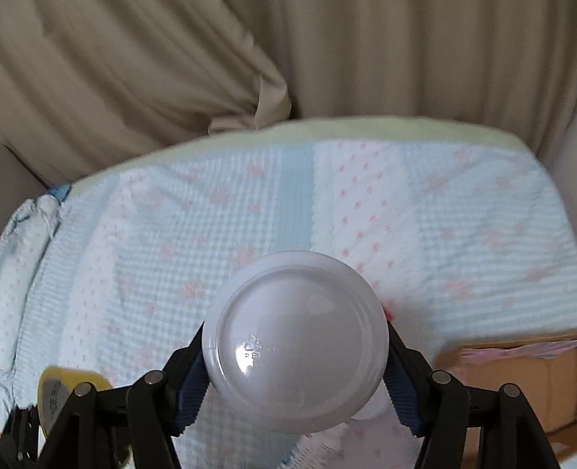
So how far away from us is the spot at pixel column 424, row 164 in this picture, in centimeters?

44.2 cm.

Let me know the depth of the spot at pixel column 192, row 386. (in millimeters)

73 mm.

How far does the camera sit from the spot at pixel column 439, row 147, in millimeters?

455 mm.

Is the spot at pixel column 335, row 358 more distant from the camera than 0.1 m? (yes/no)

No.

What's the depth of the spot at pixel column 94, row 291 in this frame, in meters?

0.451 m.

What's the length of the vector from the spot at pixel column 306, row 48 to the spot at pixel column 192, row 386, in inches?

24.3 in.

